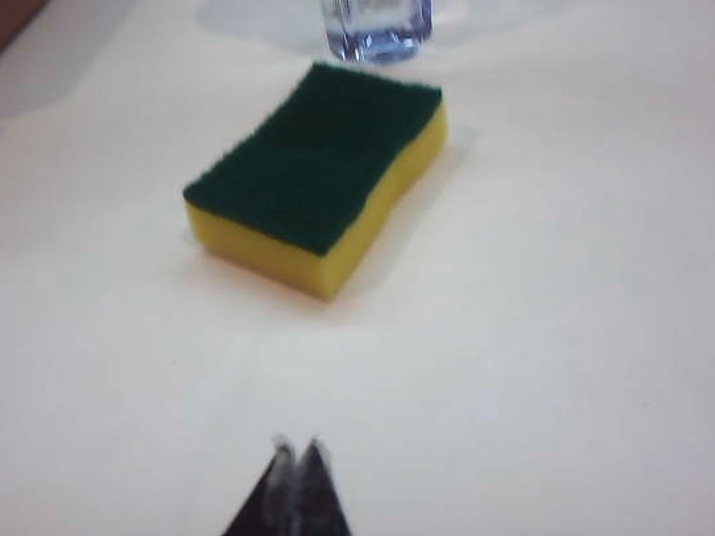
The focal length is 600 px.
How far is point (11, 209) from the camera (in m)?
0.294
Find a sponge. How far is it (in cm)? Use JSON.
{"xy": [293, 206], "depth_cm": 22.7}
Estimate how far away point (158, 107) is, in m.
0.339
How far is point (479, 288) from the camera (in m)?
0.223
